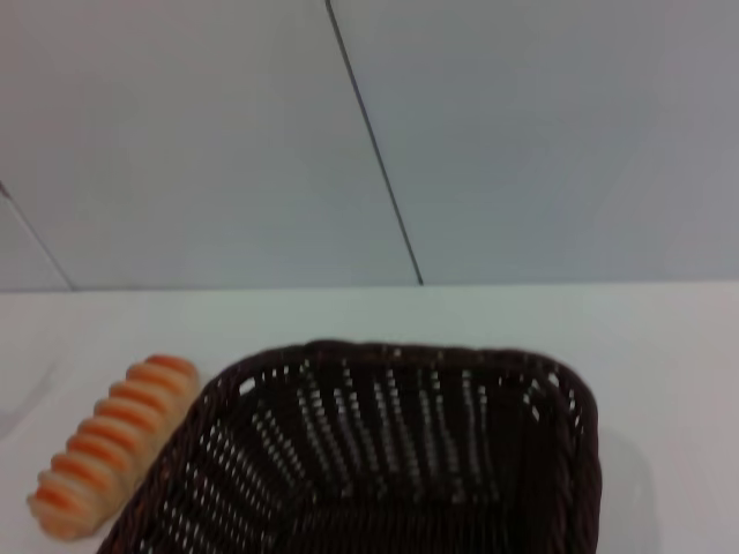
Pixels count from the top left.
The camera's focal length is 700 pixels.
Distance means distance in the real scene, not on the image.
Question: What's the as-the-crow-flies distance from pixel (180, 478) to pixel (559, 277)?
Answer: 0.304 m.

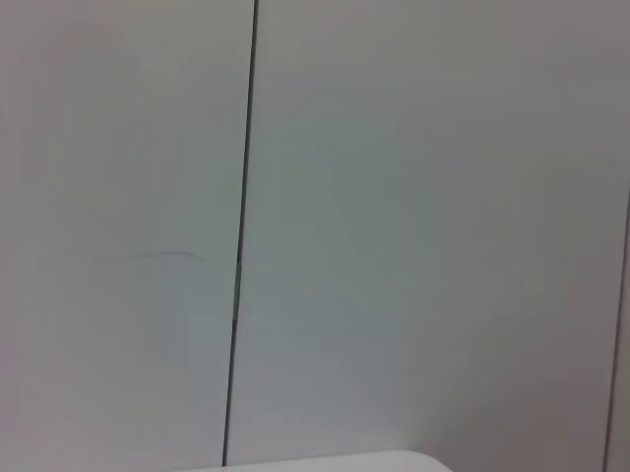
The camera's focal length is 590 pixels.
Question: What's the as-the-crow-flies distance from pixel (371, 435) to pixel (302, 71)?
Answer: 0.307 m.

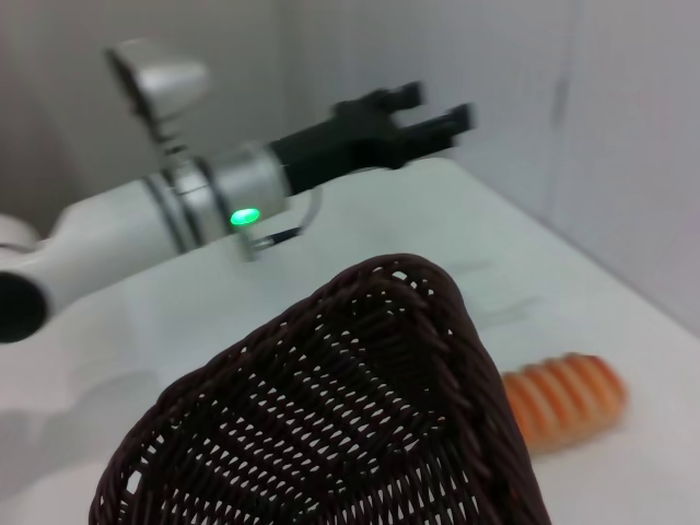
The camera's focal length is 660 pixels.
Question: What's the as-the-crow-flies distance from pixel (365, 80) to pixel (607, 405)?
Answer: 0.743 m.

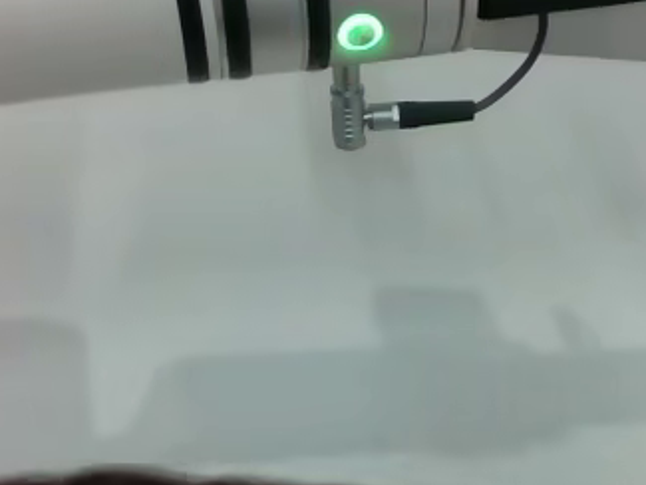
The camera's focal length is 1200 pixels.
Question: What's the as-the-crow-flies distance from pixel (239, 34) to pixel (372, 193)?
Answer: 0.256 m.

